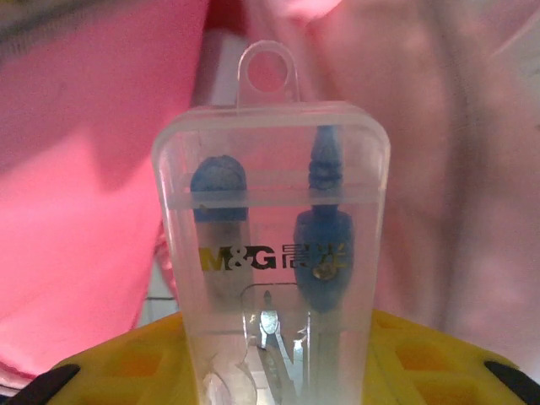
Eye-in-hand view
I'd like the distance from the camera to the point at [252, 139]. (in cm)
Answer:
6.4
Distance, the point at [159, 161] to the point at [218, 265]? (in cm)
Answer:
2.4
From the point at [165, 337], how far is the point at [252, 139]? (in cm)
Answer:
4.8
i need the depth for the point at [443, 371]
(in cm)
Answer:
6.0
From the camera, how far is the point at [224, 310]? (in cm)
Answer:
7.1
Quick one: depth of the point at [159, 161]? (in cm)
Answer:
6.5
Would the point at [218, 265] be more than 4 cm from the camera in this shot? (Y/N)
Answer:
Y
